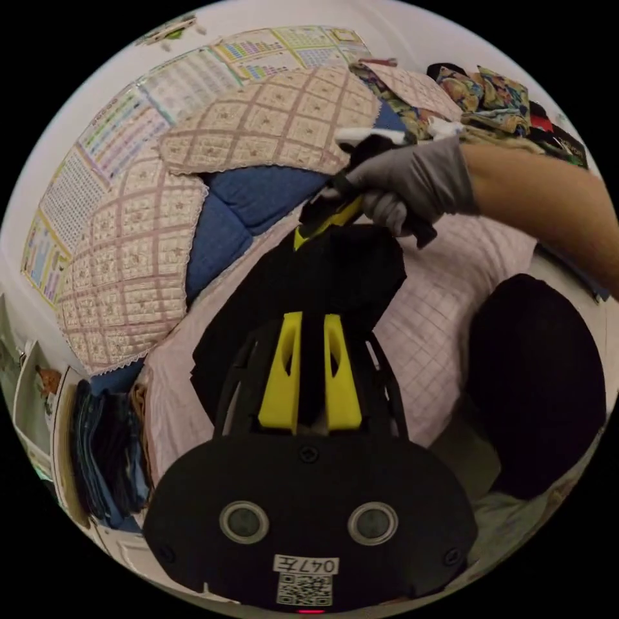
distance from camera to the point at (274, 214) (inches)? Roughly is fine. 31
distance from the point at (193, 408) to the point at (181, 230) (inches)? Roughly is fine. 27
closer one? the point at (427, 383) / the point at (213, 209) point at (427, 383)
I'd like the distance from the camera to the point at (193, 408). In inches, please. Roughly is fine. 16
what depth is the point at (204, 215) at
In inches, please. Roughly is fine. 26
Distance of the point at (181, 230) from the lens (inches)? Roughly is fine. 24
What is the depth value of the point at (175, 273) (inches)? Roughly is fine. 25
